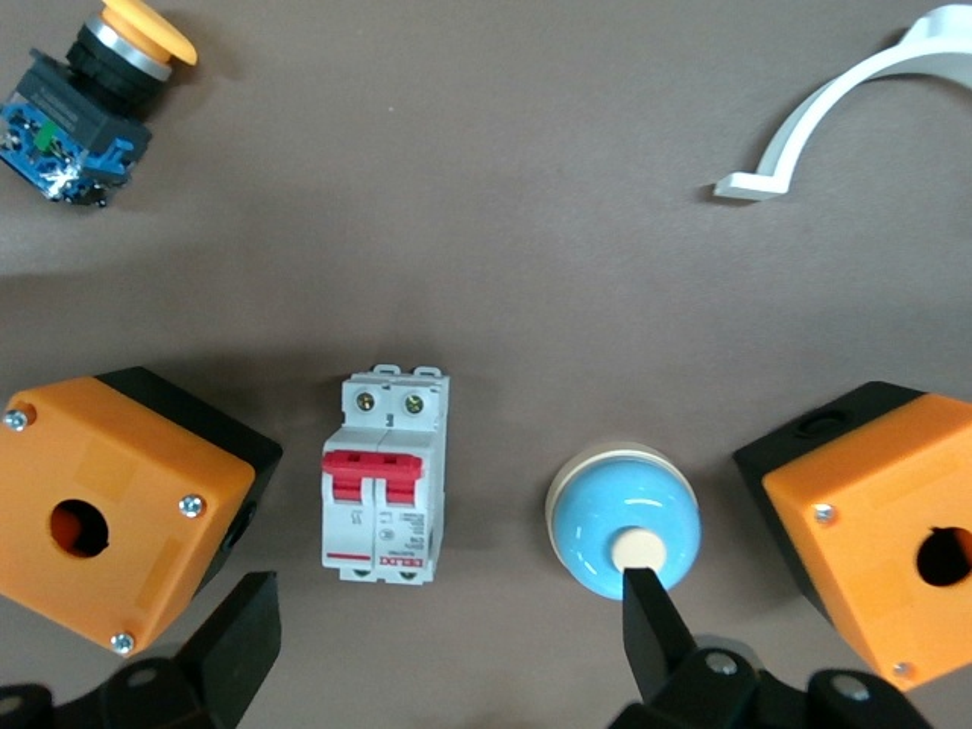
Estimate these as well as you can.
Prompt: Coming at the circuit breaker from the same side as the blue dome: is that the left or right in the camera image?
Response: right

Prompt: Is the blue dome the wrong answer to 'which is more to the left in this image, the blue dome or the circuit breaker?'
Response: yes

